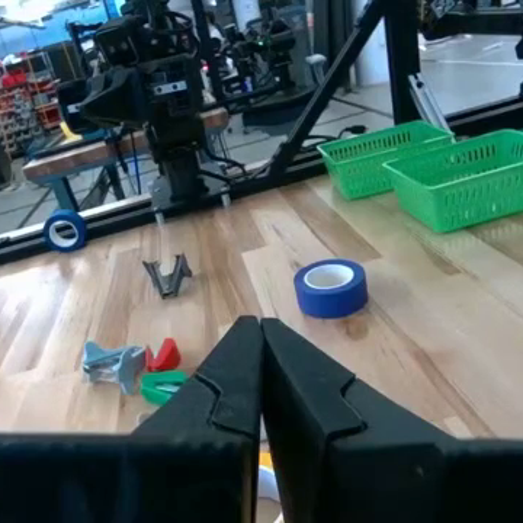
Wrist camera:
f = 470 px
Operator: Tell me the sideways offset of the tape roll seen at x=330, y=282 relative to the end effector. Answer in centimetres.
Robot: 9.4 right
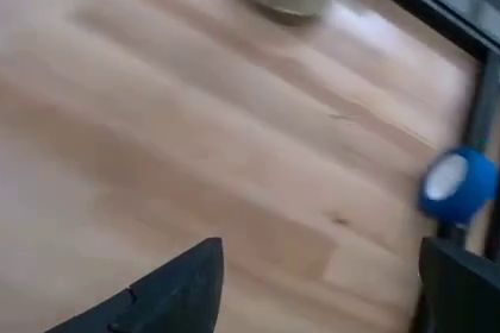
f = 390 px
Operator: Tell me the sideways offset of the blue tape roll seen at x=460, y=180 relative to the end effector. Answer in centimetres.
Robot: 12.5 right
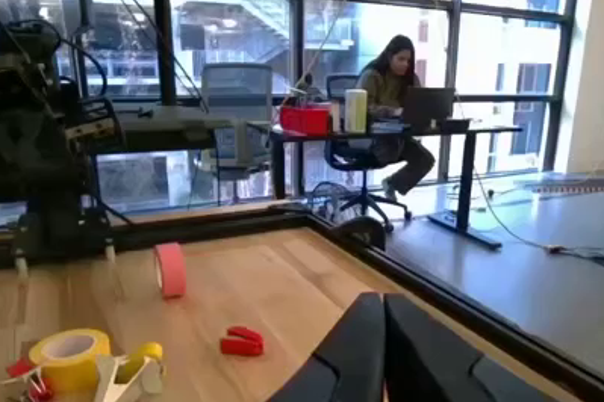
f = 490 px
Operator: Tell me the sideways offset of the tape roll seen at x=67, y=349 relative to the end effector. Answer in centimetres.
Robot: 25.3 left
